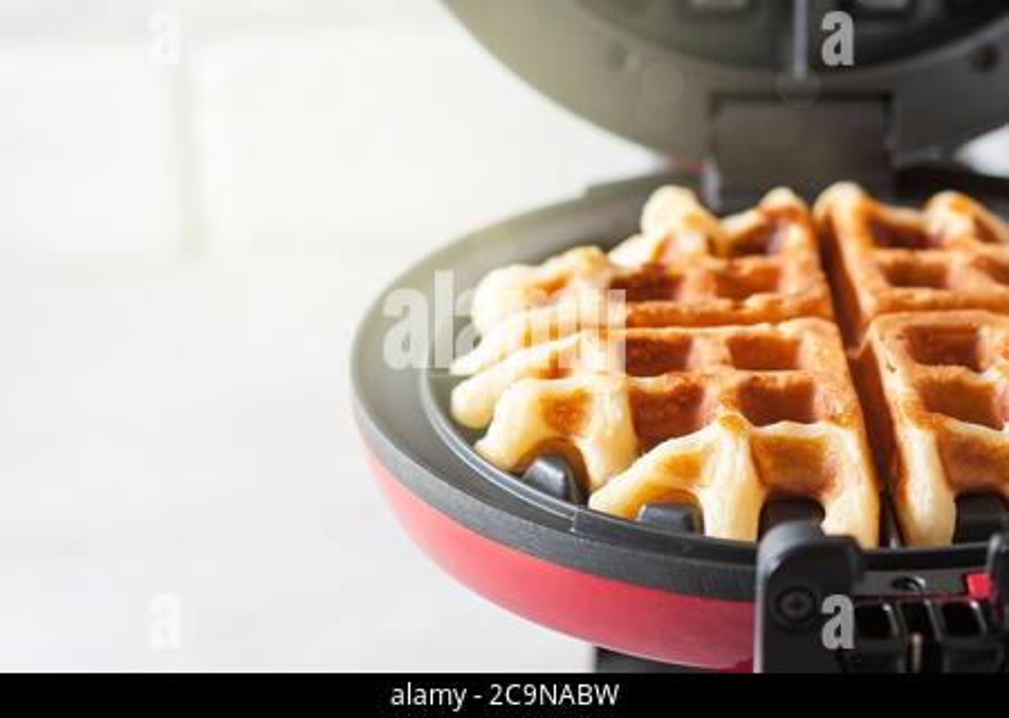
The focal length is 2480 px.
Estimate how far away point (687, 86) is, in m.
0.614
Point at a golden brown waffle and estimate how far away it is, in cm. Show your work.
Location: (687, 422)
Opposite edges: (454, 396), (866, 445)
Apparent size = √((866 - 454)² + (445 - 396)²) = 415 px
Real size ≈ 8.8 cm
Distance = focal length · real size / apparent size = 2480 · 8.8 / 415 = 52.6 cm
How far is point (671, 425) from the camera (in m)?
0.530
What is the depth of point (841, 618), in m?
0.438
